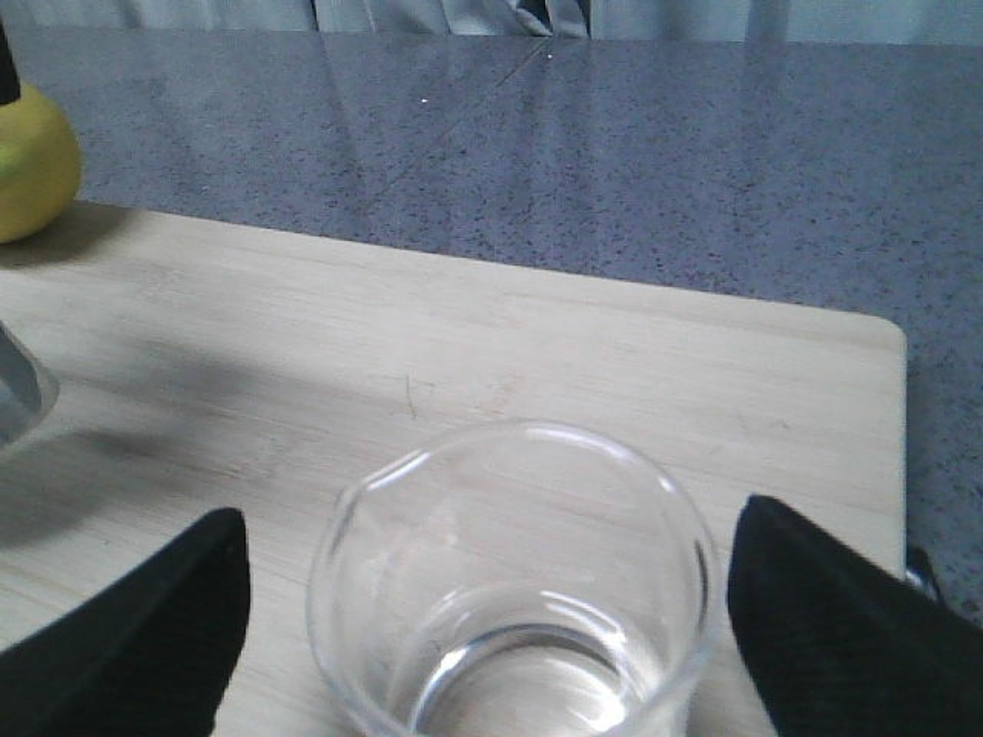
[request] sideways offset the lemon vs gripper
[reply] left 16.5 centimetres
[request] State the up/down offset of the lemon from the gripper's pointing line in the tool frame.
[reply] up 4.4 centimetres
[request] Is the wooden board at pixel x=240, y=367 leftward or rightward of the gripper?
[reply] left
[request] With 30 centimetres more along my pointing direction, would I still be short of the lemon?
[reply] no
[request] How far forward of the tool tip is the wooden board, along the tool axis?
[reply] 11.4 centimetres
